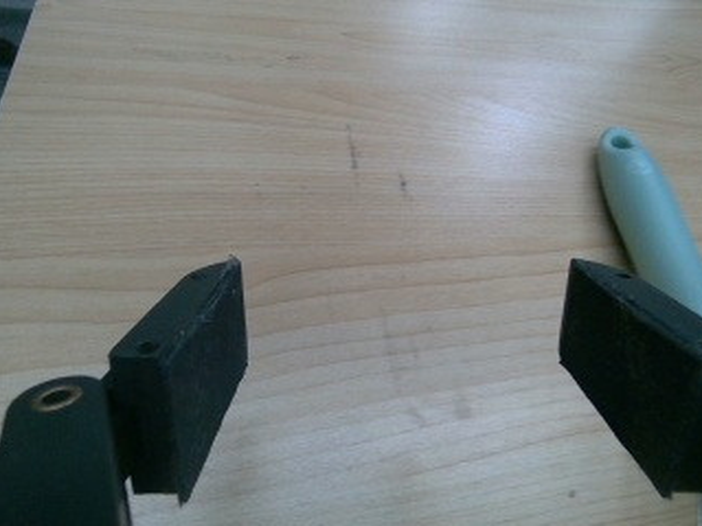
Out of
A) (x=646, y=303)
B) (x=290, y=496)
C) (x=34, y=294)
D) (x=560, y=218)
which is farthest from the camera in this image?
(x=560, y=218)

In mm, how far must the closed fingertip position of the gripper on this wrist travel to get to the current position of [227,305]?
42

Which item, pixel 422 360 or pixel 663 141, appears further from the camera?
pixel 663 141

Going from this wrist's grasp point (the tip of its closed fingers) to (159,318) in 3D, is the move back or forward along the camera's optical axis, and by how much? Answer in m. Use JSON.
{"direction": "back", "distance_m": 0.038}

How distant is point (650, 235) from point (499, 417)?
0.099 metres

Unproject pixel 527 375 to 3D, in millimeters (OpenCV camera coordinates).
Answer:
(64, 41, 170)

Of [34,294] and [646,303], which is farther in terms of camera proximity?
[34,294]

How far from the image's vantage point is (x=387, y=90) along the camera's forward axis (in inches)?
9.81

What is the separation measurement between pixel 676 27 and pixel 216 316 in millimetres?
424

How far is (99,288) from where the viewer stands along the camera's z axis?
0.163 m

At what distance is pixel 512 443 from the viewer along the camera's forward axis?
155 millimetres

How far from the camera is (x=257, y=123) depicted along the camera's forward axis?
0.220 metres

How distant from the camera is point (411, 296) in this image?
0.181 metres

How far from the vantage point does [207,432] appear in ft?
0.263

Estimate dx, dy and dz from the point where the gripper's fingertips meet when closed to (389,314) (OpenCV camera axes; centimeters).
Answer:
(0.3, 1.1, 6.2)

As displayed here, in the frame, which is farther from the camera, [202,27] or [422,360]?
[202,27]

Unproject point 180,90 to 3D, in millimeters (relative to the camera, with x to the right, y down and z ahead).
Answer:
(-80, -81, 224)

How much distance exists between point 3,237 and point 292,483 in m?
0.131

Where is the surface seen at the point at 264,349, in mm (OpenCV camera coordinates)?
(-29, 29, 160)

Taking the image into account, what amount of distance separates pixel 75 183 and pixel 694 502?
24.7 centimetres

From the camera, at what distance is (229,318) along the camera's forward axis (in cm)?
9.1

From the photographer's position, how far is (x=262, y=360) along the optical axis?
158 millimetres

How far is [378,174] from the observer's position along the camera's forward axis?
0.214 m

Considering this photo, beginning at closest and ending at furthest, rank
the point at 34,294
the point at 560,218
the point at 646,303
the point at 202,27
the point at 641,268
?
1. the point at 646,303
2. the point at 34,294
3. the point at 641,268
4. the point at 560,218
5. the point at 202,27

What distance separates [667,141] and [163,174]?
270 millimetres

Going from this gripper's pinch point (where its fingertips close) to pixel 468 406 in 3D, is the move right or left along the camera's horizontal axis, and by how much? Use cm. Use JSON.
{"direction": "right", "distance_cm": 2.9}

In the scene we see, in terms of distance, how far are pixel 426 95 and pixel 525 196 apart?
0.254 feet
